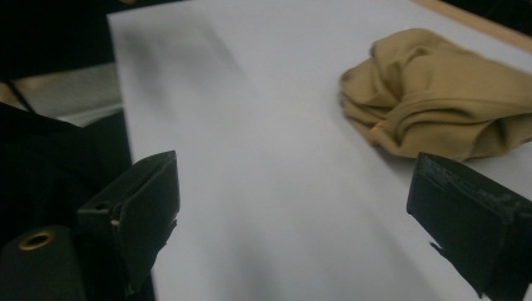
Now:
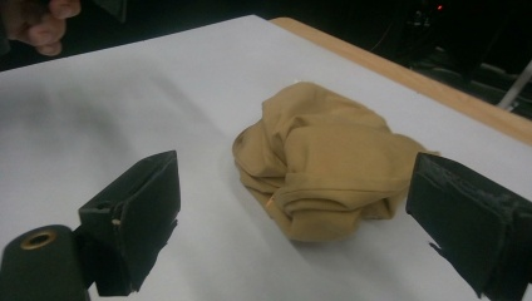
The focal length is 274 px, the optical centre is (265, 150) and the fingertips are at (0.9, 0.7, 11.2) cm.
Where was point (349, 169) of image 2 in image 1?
[478, 88]
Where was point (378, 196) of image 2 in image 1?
[512, 110]
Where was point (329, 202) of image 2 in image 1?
[454, 113]
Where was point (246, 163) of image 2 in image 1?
[354, 94]
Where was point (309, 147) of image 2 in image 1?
[433, 70]
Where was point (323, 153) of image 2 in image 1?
[448, 75]
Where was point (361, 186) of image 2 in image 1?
[495, 98]
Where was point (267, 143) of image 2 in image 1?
[380, 75]
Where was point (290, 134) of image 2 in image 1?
[412, 61]
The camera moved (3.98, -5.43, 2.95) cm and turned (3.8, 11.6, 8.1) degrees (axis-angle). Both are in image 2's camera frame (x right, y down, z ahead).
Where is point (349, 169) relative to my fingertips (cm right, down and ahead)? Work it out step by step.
Match in image 1: (478, 88)
Lens distortion: small
Corrected for the turn = (478, 88) rotated by (-3.8, -11.6, -8.1) degrees = (390, 91)
Shift in y = 91 - 169 = -78 px
Pixels from centre = 91 - 150 = -59 px
Depth = (focal length * move down - pixels from centre * move ahead) / shift = (274 * (-5.43) - (-59) * 2.95) / (-78) = (-1487.82 - (-174.05)) / (-78) = -1313.77 / (-78) = 16.8 cm
Right of the camera = (x - centre x) * depth / focal length = (349 - 265) * 16.8 / 274 = 5.2 cm
Down from the camera = (y - centre y) * depth / focal length = (169 - 150) * 16.8 / 274 = 1.2 cm
Offset = (right, down, depth) - fingertips = (5.2, 1.2, 16.8) - (0.9, 0.7, 11.2) = (4.3, 0.5, 5.6) cm
Between the fingers? no
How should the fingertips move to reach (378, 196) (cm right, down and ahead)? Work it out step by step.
Match in image 1: (512, 110)
Lens distortion: small
Corrected for the turn = (512, 110) rotated by (-3.8, -11.6, -8.1) degrees = (419, 107)
Shift in y = 107 - 196 = -89 px
Pixels from centre = 107 - 150 = -43 px
Depth = (focal length * move down - pixels from centre * move ahead) / shift = (274 * (-5.43) - (-43) * 2.95) / (-89) = (-1487.82 - (-126.85)) / (-89) = -1360.97 / (-89) = 15.3 cm
Right of the camera = (x - centre x) * depth / focal length = (378 - 265) * 15.3 / 274 = 6.3 cm
Down from the camera = (y - centre y) * depth / focal length = (196 - 150) * 15.3 / 274 = 2.6 cm
Offset = (right, down, depth) - fingertips = (6.3, 2.6, 15.3) - (0.9, 0.7, 11.2) = (5.4, 1.9, 4.1) cm
Between the fingers? no
